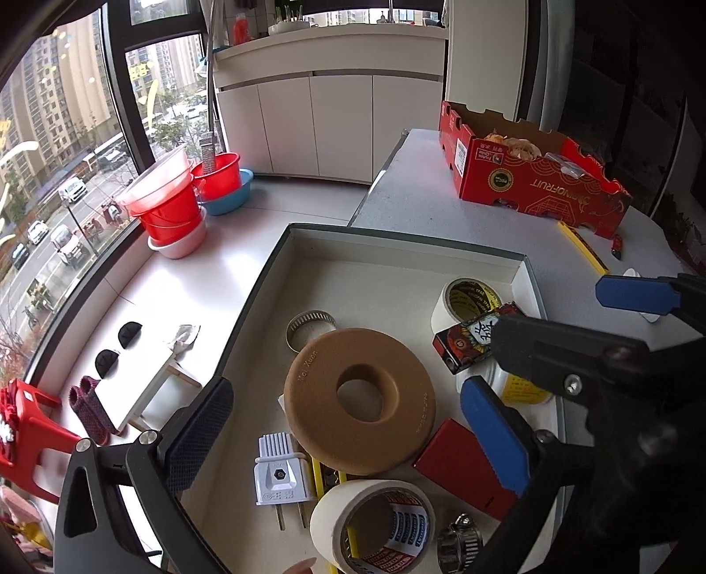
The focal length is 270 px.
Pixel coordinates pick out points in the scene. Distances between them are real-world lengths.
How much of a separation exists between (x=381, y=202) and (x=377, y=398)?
223 mm

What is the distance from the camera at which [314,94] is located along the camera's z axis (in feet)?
3.049

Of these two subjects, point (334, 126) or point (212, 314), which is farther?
point (334, 126)

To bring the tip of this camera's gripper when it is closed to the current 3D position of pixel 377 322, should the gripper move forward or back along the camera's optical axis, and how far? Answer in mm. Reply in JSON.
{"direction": "forward", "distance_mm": 60}

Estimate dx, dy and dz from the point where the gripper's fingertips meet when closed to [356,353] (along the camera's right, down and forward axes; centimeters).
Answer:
(0.6, -0.7, 1.5)

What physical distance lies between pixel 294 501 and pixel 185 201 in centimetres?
118.4

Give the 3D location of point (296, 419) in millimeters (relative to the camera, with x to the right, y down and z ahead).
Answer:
(-23, 55, 117)

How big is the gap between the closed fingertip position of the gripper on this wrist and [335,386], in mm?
9

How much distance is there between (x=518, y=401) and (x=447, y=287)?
87mm

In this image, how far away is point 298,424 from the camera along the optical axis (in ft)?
0.379

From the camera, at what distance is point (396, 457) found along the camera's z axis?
11.3 cm

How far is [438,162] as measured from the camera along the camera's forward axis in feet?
1.226

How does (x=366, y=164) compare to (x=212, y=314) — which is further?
(x=366, y=164)

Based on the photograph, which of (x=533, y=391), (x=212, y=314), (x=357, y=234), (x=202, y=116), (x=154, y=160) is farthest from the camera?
(x=202, y=116)

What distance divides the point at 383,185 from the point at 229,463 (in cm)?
33.1

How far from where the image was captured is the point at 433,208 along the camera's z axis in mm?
290

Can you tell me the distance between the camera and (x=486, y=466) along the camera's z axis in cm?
10.9

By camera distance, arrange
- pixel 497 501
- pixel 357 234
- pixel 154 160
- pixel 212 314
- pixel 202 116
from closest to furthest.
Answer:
pixel 497 501 → pixel 357 234 → pixel 212 314 → pixel 154 160 → pixel 202 116

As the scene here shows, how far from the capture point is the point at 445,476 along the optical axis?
110mm

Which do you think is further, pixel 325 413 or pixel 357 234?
pixel 357 234

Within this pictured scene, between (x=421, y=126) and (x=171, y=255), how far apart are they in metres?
1.221

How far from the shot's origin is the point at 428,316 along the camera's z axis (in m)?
0.193

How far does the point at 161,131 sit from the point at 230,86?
42.3 cm

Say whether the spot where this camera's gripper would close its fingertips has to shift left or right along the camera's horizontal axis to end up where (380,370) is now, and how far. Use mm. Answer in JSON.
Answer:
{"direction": "right", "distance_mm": 19}

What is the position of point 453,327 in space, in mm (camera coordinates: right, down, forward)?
(58, 14, 139)

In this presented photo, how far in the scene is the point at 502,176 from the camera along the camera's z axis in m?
0.261

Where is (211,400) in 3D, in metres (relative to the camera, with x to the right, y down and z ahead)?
(-0.049, 0.036, 0.085)
